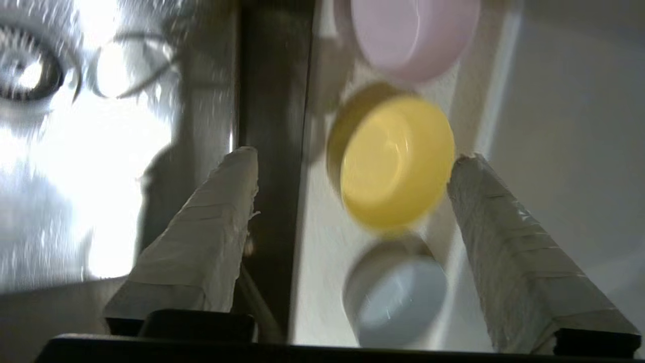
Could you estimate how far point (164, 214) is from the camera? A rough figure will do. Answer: 463 millimetres
